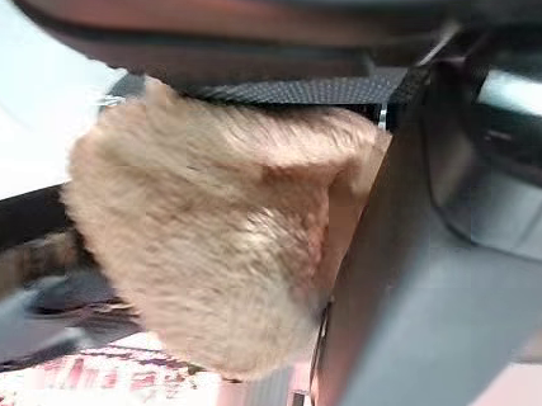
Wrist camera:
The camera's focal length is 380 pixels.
distance camera the spot at pixel (337,383)
approx. 9.7cm
What's the distance to the spot at pixel (474,272) from the camera position?
approx. 6.3cm
If I'm looking through this camera, how far away is the spot at pixel (437,345)?
approx. 7.7cm
Range to the spot at pixel (258,78)?
approx. 7.3cm
